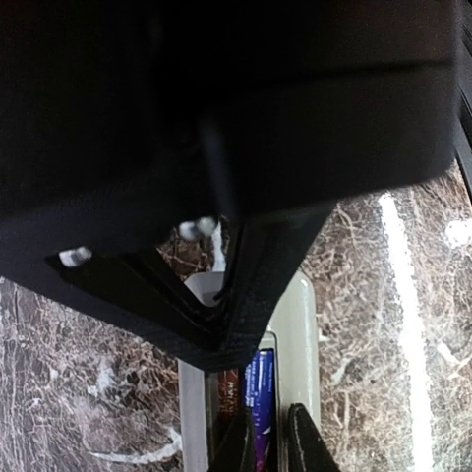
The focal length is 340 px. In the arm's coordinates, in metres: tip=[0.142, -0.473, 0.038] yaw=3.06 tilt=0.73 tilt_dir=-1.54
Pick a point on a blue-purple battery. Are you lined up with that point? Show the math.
Blue-purple battery: at (260, 371)
Where the gripper would land if lowered straight down: (273, 413)
Offset right in the picture ≈ -0.004 m
Offset up in the picture ≈ 0.015 m
Picture right, in the arm's axes = (cos(yaw), sin(yaw)) = (cos(3.06), sin(3.06)) = (-0.997, 0.082)
Picture up, in the arm's axes = (-sin(yaw), cos(yaw)) = (-0.082, -0.997)
Move = offset right · picture right + offset up · picture up = -0.004 · (-0.997, 0.082) + 0.015 · (-0.082, -0.997) = (0.003, -0.015) m
New position = tip + move = (0.142, -0.473) + (0.003, -0.015) = (0.145, -0.488) m
Length of the move = √(0.003² + (-0.015)²) = 0.015 m
Lined up (within 0.02 m)? 0.015 < 0.02, so yes
